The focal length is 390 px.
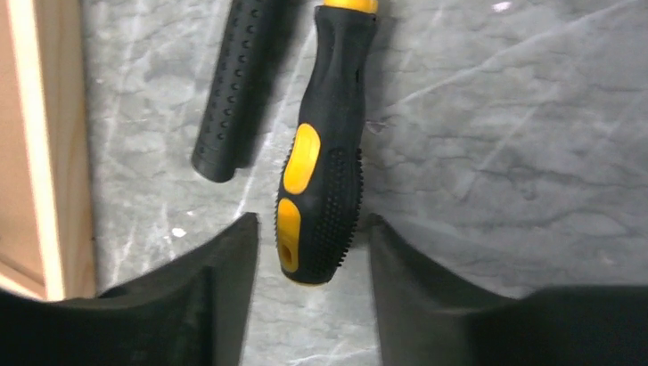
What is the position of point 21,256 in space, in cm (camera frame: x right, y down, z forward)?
(-19.1, 4.6, 24.6)

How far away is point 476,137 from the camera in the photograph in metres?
0.128

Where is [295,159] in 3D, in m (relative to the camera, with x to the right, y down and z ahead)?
(-0.009, -0.008, 0.128)

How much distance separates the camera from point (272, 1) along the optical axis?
123 mm

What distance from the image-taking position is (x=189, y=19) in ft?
0.501

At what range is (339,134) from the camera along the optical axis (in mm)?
124

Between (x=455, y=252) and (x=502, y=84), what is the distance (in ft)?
0.208

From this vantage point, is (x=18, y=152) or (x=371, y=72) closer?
(x=371, y=72)

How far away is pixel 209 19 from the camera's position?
0.149m

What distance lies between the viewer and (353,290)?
17.0 centimetres

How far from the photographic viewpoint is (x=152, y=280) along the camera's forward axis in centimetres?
8.3

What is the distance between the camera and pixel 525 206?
13.0 centimetres

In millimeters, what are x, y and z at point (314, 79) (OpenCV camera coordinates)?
(-3, -33, 123)

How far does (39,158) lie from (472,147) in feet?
0.643

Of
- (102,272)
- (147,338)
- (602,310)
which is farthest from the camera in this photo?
(102,272)

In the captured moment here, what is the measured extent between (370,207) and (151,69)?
0.369 ft

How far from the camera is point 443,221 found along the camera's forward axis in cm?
14.3

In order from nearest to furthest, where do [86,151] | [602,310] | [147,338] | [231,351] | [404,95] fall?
[602,310]
[147,338]
[231,351]
[404,95]
[86,151]

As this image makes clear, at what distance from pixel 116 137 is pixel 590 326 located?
0.676 ft

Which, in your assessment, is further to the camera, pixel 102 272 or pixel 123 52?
pixel 102 272

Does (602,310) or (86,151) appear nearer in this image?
(602,310)

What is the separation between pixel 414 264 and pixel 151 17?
0.145m
